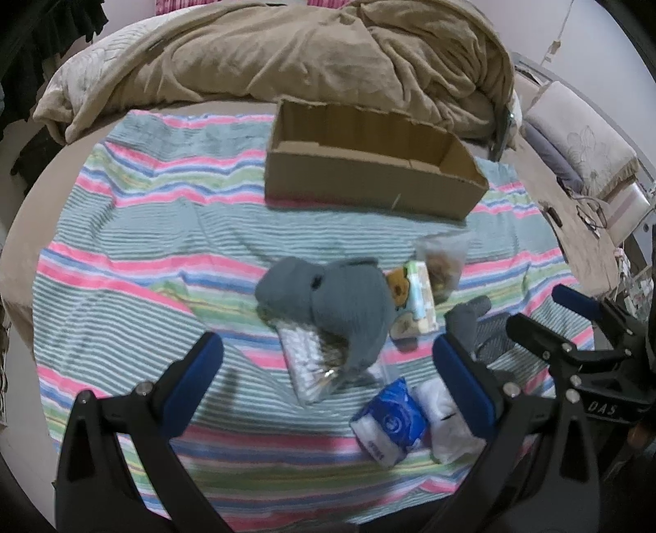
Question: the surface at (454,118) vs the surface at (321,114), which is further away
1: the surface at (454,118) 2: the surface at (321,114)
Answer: 1: the surface at (454,118)

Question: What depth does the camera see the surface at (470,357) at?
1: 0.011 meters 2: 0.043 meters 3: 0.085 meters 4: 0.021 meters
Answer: 3: 0.085 meters

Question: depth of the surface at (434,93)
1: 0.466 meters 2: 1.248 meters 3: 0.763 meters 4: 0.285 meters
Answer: 1: 0.466 meters

